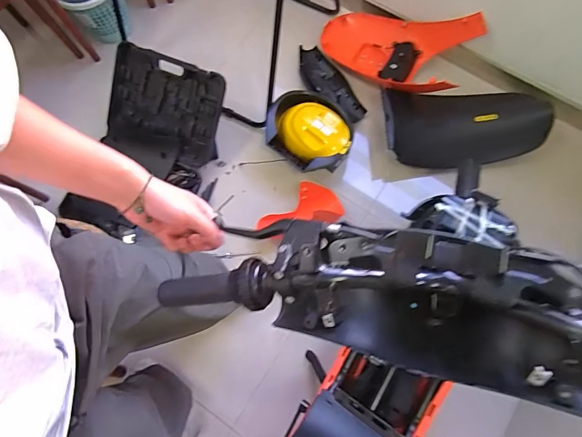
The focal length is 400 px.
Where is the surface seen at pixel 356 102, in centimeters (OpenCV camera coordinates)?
(24.4, -43.0, 142.9)

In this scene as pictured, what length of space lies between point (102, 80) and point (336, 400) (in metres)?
1.439

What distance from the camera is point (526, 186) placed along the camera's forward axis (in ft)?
5.381

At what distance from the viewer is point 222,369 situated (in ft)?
4.239

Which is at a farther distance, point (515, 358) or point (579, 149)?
point (579, 149)

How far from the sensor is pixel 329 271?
42.6 centimetres

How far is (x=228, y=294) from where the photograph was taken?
46.4 cm

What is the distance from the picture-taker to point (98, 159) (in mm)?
433

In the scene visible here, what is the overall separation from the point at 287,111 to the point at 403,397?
0.936m

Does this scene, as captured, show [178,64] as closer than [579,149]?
Yes

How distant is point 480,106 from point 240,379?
1.205 m

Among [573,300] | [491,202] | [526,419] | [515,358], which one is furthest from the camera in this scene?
[526,419]

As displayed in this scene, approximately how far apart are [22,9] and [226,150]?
943 mm

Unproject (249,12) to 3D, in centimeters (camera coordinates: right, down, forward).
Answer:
(-17.1, -85.0, 157.6)

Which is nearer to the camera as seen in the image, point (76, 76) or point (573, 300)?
point (573, 300)

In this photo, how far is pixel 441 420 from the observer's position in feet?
4.304

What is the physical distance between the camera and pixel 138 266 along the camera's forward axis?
657 millimetres

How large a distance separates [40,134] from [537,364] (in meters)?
0.535

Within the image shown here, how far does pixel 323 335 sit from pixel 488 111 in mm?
1164

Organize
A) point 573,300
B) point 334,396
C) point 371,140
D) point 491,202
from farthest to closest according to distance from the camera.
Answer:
point 371,140 → point 334,396 → point 491,202 → point 573,300

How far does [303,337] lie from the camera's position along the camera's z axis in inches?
51.19

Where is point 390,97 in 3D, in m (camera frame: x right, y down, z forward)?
(0.345, -0.421, 1.332)

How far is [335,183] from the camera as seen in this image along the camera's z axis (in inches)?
55.33
